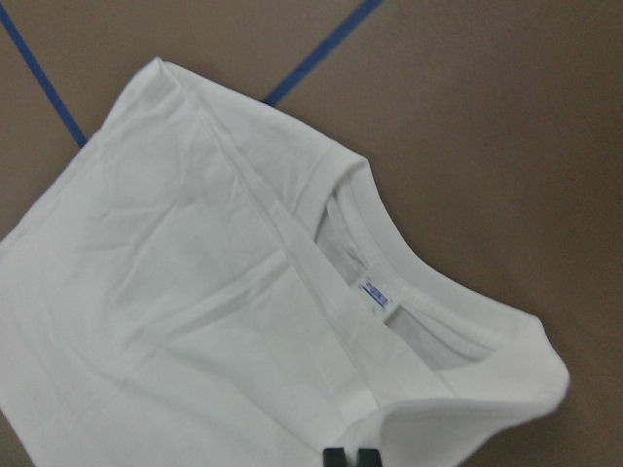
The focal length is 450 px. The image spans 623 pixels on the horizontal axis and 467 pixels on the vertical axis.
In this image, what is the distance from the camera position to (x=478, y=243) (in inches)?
11.21

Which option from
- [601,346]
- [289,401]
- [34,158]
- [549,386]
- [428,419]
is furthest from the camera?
[34,158]

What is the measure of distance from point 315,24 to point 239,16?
6.5 cm

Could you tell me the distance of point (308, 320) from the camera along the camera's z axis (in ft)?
1.012

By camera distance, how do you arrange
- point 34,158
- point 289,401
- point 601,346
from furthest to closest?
1. point 34,158
2. point 289,401
3. point 601,346

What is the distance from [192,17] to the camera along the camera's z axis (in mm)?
355

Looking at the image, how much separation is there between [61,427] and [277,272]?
23.7 centimetres

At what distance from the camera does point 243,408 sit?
1.046ft

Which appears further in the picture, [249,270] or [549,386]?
[249,270]

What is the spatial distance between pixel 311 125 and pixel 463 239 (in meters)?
0.131

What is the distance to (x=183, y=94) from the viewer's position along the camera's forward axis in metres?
0.345

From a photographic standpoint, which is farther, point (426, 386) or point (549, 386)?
point (426, 386)

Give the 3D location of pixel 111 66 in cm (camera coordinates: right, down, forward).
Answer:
(-17.0, -14.0, 38.0)

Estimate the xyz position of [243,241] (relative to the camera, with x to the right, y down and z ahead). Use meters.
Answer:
(-0.050, 0.007, 0.324)

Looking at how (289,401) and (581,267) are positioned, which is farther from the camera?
(289,401)

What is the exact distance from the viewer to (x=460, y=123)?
29.0 cm

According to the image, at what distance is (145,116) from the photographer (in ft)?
1.168

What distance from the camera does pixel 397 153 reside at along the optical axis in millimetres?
302

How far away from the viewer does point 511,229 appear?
10.99 inches

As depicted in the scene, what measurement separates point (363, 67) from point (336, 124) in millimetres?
42

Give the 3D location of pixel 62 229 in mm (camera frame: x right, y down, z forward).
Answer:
(-214, -3, 386)

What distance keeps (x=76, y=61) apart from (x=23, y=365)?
10.69 inches

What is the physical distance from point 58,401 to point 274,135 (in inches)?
11.34
